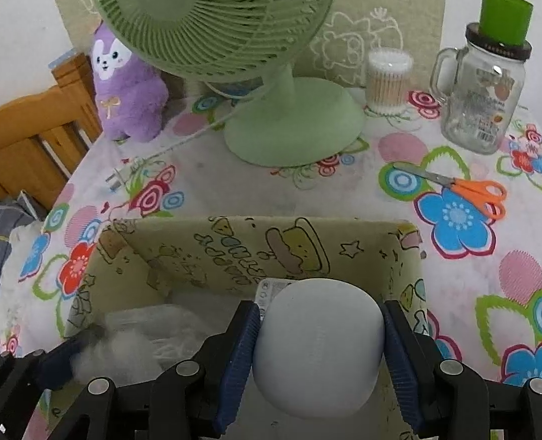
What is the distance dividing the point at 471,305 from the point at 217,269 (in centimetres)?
19.6

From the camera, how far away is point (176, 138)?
409mm

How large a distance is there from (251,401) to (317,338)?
0.126m

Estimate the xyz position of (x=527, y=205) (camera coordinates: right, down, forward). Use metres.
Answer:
(0.263, -0.018, 0.239)

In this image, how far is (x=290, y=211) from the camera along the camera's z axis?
0.291m

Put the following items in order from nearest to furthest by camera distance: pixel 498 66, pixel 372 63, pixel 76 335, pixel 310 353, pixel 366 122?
pixel 310 353, pixel 76 335, pixel 498 66, pixel 372 63, pixel 366 122

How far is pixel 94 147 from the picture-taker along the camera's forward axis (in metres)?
0.460

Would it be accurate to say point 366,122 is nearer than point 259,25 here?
No

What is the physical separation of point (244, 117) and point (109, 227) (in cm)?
23.5

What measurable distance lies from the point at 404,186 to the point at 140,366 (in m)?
0.272

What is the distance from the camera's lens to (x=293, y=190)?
1.005 feet

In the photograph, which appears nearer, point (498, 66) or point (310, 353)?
point (310, 353)

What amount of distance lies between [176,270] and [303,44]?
0.628 feet

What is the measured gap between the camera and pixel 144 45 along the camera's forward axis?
21.9 centimetres

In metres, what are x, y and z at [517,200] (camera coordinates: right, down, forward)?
(0.253, -0.023, 0.244)

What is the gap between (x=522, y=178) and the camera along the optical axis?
0.259 metres

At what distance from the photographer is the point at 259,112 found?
36.0 centimetres

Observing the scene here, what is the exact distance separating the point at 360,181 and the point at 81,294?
0.263 m

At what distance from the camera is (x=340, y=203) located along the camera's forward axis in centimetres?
28.6

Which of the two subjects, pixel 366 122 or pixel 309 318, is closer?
pixel 309 318

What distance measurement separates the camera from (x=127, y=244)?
0.198 m

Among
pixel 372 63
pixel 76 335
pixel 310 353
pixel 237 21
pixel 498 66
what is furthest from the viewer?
pixel 372 63

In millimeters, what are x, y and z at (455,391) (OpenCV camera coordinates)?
(45, 43, 58)
